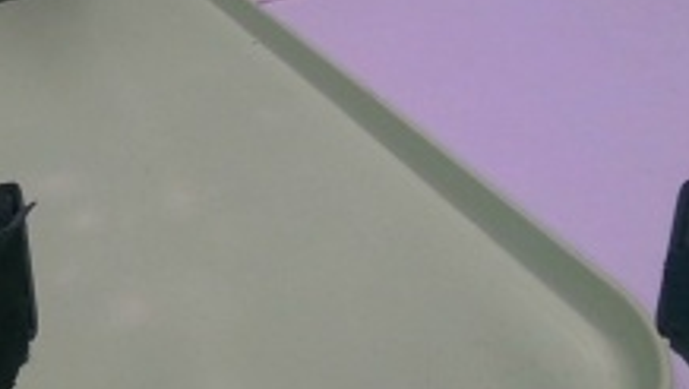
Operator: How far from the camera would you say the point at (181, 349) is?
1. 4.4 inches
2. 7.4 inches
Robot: 2
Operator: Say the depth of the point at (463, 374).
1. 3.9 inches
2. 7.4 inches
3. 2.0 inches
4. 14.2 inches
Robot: 2
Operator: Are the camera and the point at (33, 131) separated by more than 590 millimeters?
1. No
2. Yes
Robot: 1
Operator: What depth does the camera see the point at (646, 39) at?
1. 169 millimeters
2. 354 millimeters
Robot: 2
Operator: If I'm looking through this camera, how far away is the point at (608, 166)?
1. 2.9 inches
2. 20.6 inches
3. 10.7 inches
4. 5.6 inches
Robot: 3
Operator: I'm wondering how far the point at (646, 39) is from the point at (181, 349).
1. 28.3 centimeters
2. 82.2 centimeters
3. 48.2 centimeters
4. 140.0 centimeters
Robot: 1
